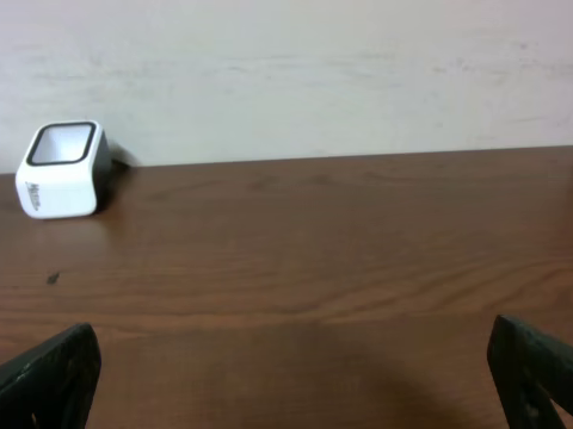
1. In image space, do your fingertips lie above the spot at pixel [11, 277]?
No.
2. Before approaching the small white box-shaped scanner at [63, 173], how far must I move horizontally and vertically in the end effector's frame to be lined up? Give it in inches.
Shift 10.4 inches left and 2.9 inches down.
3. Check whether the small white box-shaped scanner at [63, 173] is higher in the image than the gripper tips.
Yes.
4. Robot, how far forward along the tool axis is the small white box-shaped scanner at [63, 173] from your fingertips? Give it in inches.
14.0 inches along the approach axis.
